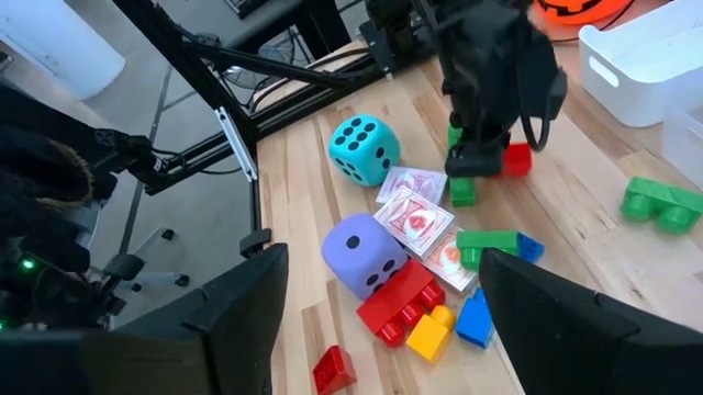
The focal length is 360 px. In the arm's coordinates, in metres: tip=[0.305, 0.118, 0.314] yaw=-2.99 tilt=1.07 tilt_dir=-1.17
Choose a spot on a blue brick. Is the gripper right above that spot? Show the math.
Blue brick: at (475, 324)
Going straight down, the gripper lands: below the image
Error right in the image ≈ -0.004 m
Error up in the image ≈ 0.070 m
Image right, in the arm's axes = (cos(yaw), sin(yaw)) = (cos(-2.99), sin(-2.99)) = (-0.989, -0.151)
Image up, in the arm's axes = (-sin(yaw), cos(yaw)) = (0.151, -0.989)
Move = error right × image right + error up × image up = -0.004 × (-0.989, -0.151) + 0.070 × (0.151, -0.989) = (0.015, -0.069) m
Target = tip + move = (0.305, 0.118) + (0.015, -0.069) = (0.320, 0.049) m
Length of the move = √(0.015² + (-0.069)²) = 0.071 m
Lined up (within 0.02 m)? 0.071 ≥ 0.02, so no
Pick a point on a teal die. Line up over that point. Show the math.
Teal die: at (365, 146)
Going straight down, the gripper lands: below the image
Error right in the image ≈ -0.099 m
Error up in the image ≈ 0.318 m
Image right, in the arm's axes = (cos(yaw), sin(yaw)) = (cos(-2.99), sin(-2.99)) = (-0.989, -0.151)
Image up, in the arm's axes = (-sin(yaw), cos(yaw)) = (0.151, -0.989)
Move = error right × image right + error up × image up = -0.099 × (-0.989, -0.151) + 0.318 × (0.151, -0.989) = (0.146, -0.300) m
Target = tip + move = (0.305, 0.118) + (0.146, -0.300) = (0.451, -0.182) m
Length of the move = √(0.146² + (-0.300)²) = 0.334 m
Already lined up (within 0.02 m)? 0.334 ≥ 0.02, so no
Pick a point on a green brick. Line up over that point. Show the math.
Green brick: at (655, 199)
Going straight down, the gripper lands: below the image
Error right in the image ≈ 0.197 m
Error up in the image ≈ 0.173 m
Image right, in the arm's axes = (cos(yaw), sin(yaw)) = (cos(-2.99), sin(-2.99)) = (-0.989, -0.151)
Image up, in the arm's axes = (-sin(yaw), cos(yaw)) = (0.151, -0.989)
Move = error right × image right + error up × image up = 0.197 × (-0.989, -0.151) + 0.173 × (0.151, -0.989) = (-0.169, -0.201) m
Target = tip + move = (0.305, 0.118) + (-0.169, -0.201) = (0.136, -0.083) m
Length of the move = √((-0.169)² + (-0.201)²) = 0.263 m
Already lined up (within 0.02 m)? 0.263 ≥ 0.02, so no
